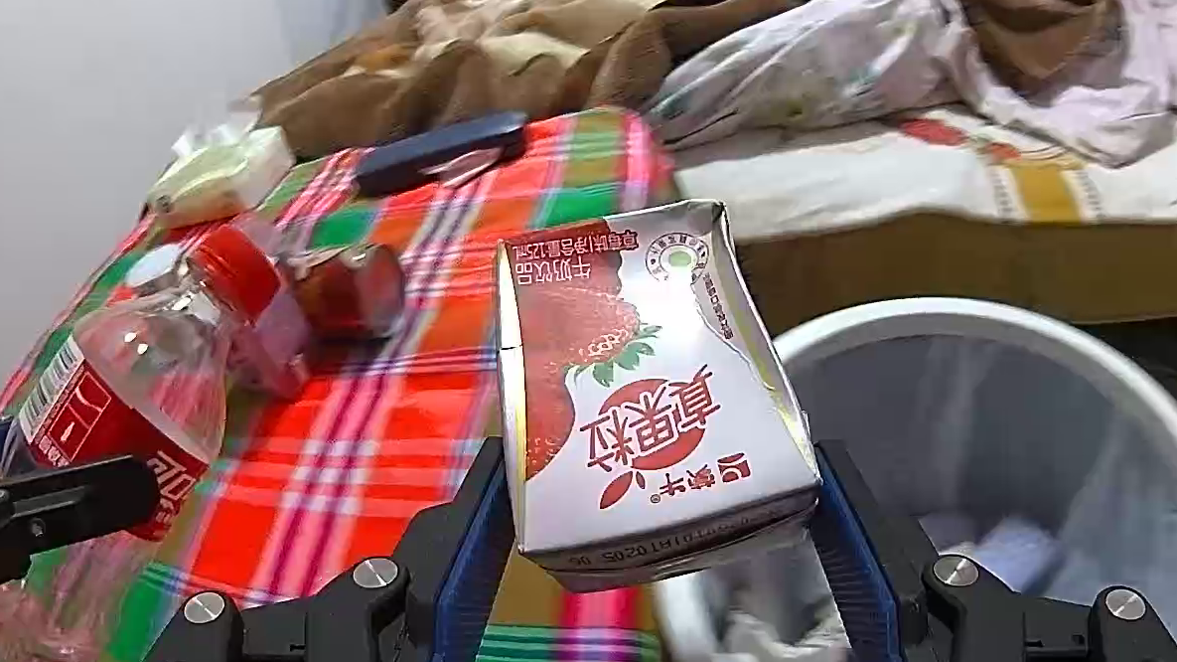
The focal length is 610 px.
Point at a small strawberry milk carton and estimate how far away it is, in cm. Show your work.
Pixel: (643, 399)
Opposite edges: (502, 426), (780, 365)
Size in the image = sqrt((780 - 502)**2 + (426 - 365)**2) = 285 px
True size ~ 4.9 cm
Distance = focal length * true size / size in the image = 610 * 4.9 / 285 = 10.5 cm
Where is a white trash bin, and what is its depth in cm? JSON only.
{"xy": [1168, 426], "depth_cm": 19.5}
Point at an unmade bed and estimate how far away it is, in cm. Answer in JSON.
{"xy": [869, 119], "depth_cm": 70.0}
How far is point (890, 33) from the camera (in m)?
0.667
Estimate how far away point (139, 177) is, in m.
1.058
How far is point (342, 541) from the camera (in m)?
0.213
